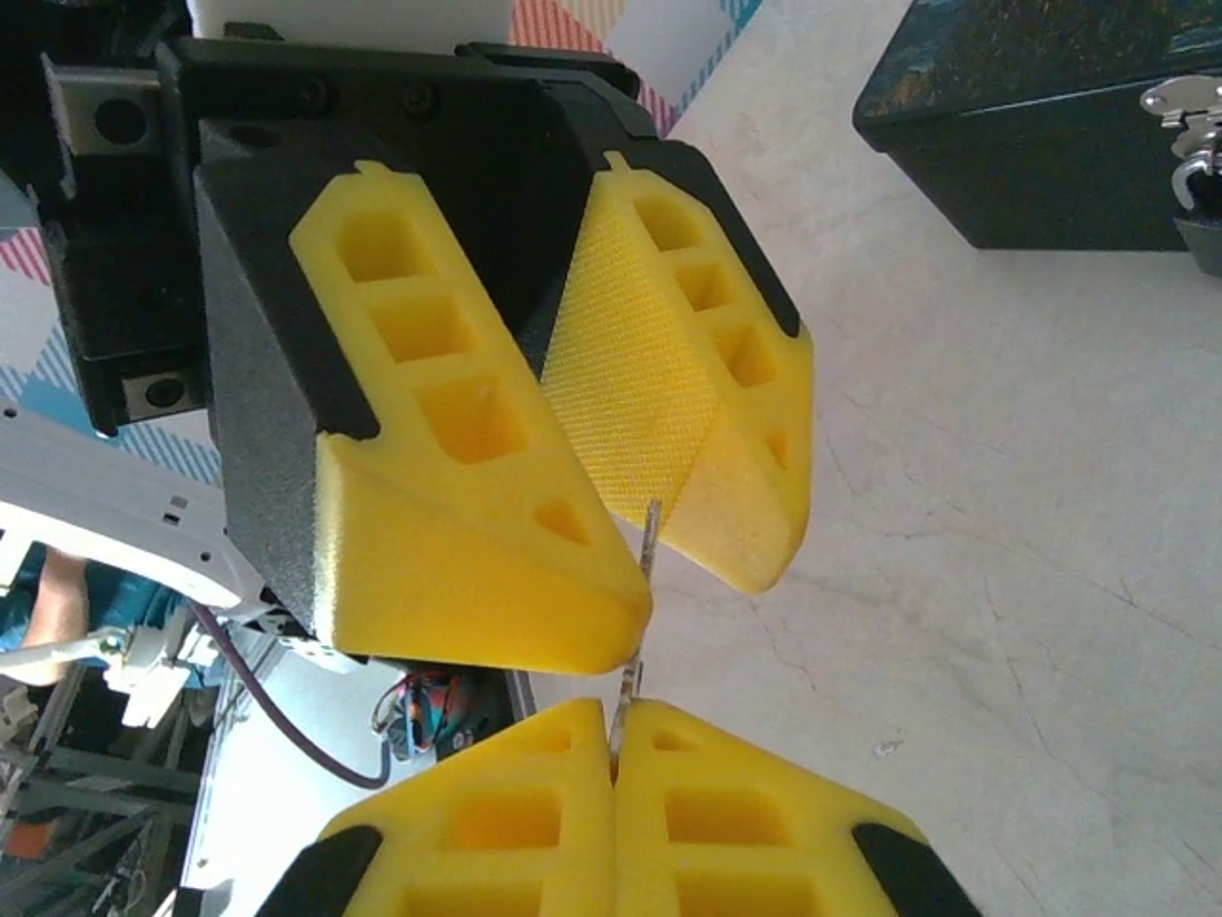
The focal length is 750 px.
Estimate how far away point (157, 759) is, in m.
3.232
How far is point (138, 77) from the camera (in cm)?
9.8
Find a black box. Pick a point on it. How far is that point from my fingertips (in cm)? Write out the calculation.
Where the fingertips would meet: at (614, 744), depth ≈ 9.3 cm
Black box: at (1003, 106), depth ≈ 23.0 cm
Ahead = object depth − fingertip depth = 23.0 − 9.3 = 13.7 cm
Right of the fingertips ≈ 12.3 cm
Down from the fingertips ≈ -14.5 cm
Distance = √(ahead² + right² + down²) = √(13.7² + 12.3² + (-14.5)²) = 23.4 cm
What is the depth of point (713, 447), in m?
0.105
